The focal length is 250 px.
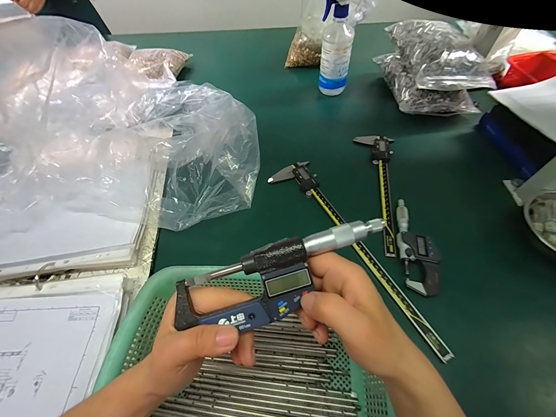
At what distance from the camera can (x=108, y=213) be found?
0.44 metres

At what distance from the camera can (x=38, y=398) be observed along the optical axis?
0.29 m

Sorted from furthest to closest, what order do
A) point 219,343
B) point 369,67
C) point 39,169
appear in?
point 369,67
point 39,169
point 219,343

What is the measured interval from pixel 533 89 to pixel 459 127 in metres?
0.13

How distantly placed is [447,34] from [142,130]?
2.280 feet

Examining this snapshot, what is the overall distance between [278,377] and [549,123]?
628 millimetres

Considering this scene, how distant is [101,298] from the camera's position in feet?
1.15

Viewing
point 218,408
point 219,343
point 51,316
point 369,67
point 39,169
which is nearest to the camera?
point 219,343

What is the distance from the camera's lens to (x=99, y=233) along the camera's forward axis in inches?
18.99

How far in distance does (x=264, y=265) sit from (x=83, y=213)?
0.45 m

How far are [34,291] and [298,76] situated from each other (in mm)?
809

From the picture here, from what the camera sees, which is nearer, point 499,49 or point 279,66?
point 499,49

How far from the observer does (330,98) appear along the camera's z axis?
28.14 inches

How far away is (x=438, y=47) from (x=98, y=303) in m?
0.75

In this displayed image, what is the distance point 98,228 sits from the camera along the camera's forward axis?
1.579 feet

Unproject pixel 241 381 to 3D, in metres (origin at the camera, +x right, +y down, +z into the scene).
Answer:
(-0.044, 0.209, 0.305)

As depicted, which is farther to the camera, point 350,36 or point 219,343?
point 350,36

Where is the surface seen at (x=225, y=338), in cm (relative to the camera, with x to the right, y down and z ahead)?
(-3.8, 9.2, 18.0)

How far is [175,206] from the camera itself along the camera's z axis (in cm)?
43.3

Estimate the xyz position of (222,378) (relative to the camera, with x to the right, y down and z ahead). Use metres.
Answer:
(-0.068, 0.208, 0.309)

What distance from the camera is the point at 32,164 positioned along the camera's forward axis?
43.4cm

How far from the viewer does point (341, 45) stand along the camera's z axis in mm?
565

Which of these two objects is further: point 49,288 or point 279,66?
point 279,66
